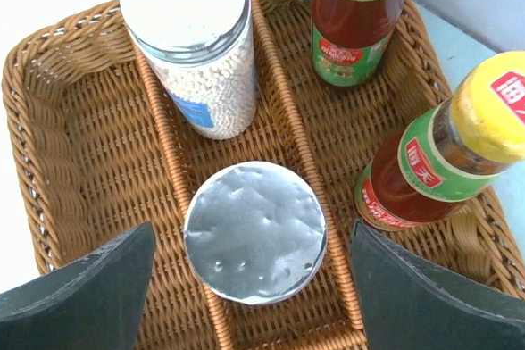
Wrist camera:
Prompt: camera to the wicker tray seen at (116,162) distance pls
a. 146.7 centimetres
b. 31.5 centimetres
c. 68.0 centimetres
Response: b

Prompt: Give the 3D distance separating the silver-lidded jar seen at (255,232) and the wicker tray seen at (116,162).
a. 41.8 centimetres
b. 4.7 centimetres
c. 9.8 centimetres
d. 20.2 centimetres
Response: d

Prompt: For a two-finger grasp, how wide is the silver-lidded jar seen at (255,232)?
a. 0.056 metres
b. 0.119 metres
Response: a

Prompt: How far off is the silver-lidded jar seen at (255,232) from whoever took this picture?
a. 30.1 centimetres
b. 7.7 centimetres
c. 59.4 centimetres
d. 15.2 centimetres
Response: d

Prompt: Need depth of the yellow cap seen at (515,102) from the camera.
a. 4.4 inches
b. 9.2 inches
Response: a

